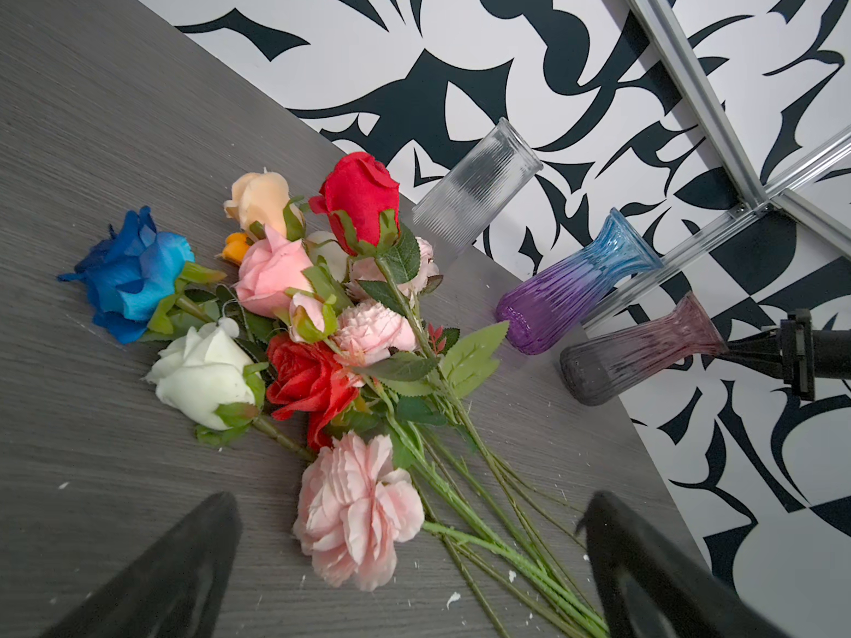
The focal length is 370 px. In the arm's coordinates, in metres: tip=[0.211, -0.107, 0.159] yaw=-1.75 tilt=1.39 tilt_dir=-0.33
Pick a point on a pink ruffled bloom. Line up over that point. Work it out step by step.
Pink ruffled bloom: at (357, 514)
Where the gripper would land: (195, 636)
Gap right in the image: about 0.050 m
Gap up in the image: about 0.046 m
Image right, in the arm's axes = (cos(yaw), sin(yaw)) = (cos(-1.75), sin(-1.75)) = (-0.178, -0.984)
Image up, in the arm's axes = (-sin(yaw), cos(yaw)) = (0.984, -0.178)
Move = gap right * image right + gap up * image up = 0.050 * (-0.178, -0.984) + 0.046 * (0.984, -0.178) = (0.036, -0.057) m
Target = tip + move = (0.211, -0.107) + (0.036, -0.057) = (0.247, -0.164) m
Length of the move = sqrt(0.036^2 + (-0.057)^2) = 0.067 m
Lined up already (within 0.02 m)? 0.067 >= 0.02, so no
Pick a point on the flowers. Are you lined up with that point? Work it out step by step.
Flowers: at (320, 351)
Where the gripper would land: (195, 636)
Gap right in the image: about 0.004 m
Gap up in the image: about 0.121 m
Image right, in the arm's axes = (cos(yaw), sin(yaw)) = (cos(-1.75), sin(-1.75)) = (-0.178, -0.984)
Image up, in the arm's axes = (-sin(yaw), cos(yaw)) = (0.984, -0.178)
Move = gap right * image right + gap up * image up = 0.004 * (-0.178, -0.984) + 0.121 * (0.984, -0.178) = (0.118, -0.025) m
Target = tip + move = (0.211, -0.107) + (0.118, -0.025) = (0.329, -0.132) m
Length of the move = sqrt(0.118^2 + (-0.025)^2) = 0.121 m
Lined up (within 0.02 m)? 0.121 >= 0.02, so no
